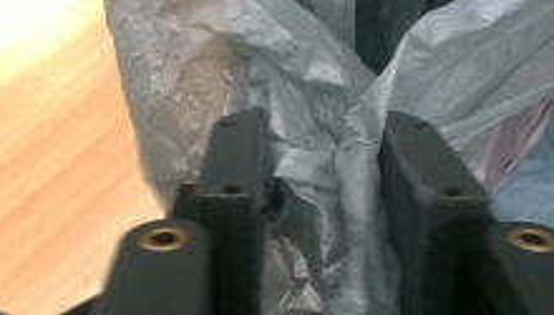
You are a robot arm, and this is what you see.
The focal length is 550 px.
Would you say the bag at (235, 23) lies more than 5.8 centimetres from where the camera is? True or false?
True
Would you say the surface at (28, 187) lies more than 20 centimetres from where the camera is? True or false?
True
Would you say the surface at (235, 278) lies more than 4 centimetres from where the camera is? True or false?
True
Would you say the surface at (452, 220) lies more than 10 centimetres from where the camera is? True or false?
False
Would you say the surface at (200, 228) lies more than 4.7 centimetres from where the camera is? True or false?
True
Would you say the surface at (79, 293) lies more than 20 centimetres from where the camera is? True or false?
True
